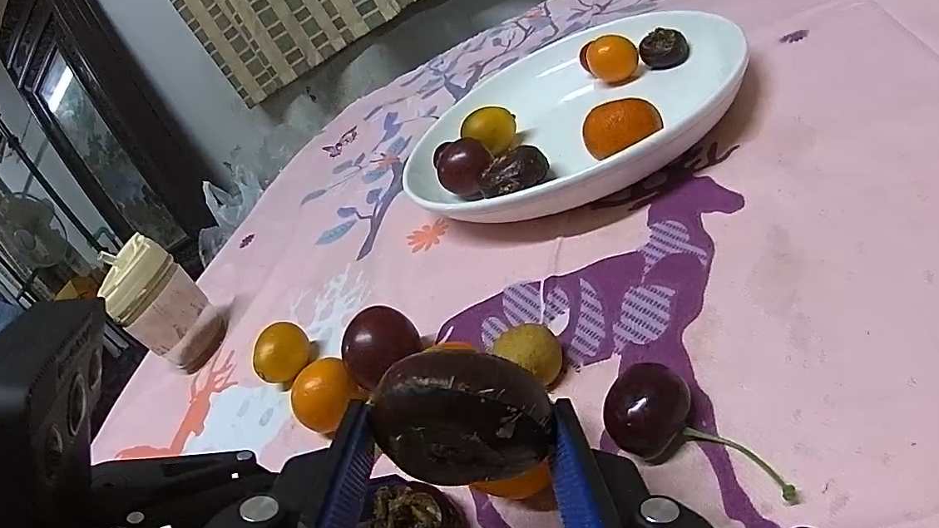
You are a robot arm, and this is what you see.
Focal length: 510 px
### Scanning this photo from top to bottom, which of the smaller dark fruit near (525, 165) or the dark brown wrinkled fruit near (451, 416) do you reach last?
the dark brown wrinkled fruit

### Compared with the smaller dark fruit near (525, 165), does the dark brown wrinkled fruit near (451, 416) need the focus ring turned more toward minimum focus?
yes

